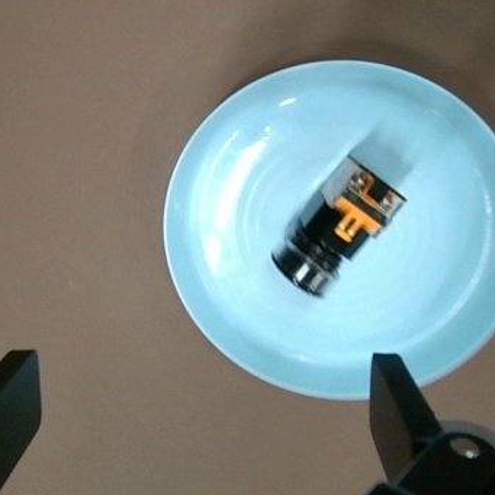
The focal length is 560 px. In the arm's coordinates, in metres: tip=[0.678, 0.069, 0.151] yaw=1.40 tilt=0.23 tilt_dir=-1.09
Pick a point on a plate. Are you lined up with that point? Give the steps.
Plate: at (238, 254)
Going straight down, the gripper lands at: (272, 225)
Error right in the picture ≈ -0.018 m
Error up in the picture ≈ -0.017 m
Picture right, in the arm's axes = (cos(yaw), sin(yaw)) = (cos(1.40), sin(1.40)) = (0.170, 0.985)
Picture up, in the arm's axes = (-sin(yaw), cos(yaw)) = (-0.985, 0.170)
Move = error right * picture right + error up * picture up = -0.018 * (0.170, 0.985) + (-0.017) * (-0.985, 0.170) = (0.014, -0.021) m
Goal = tip + move = (0.678, 0.069) + (0.014, -0.021) = (0.692, 0.048) m
Distance to move = sqrt(0.014^2 + (-0.021)^2) = 0.025 m
Lined up (within 0.02 m)? 0.025 >= 0.02, so no
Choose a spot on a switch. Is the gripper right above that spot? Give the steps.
Switch: at (341, 230)
Going straight down, the gripper lands at: (272, 225)
Error right in the picture ≈ 0.038 m
Error up in the picture ≈ 0.012 m
Picture right, in the arm's axes = (cos(yaw), sin(yaw)) = (cos(1.40), sin(1.40)) = (0.170, 0.985)
Picture up, in the arm's axes = (-sin(yaw), cos(yaw)) = (-0.985, 0.170)
Move = error right * picture right + error up * picture up = 0.038 * (0.170, 0.985) + 0.012 * (-0.985, 0.170) = (-0.005, 0.039) m
Goal = tip + move = (0.678, 0.069) + (-0.005, 0.039) = (0.673, 0.108) m
Distance to move = sqrt((-0.005)^2 + 0.039^2) = 0.039 m
Lined up (within 0.02 m)? 0.039 >= 0.02, so no
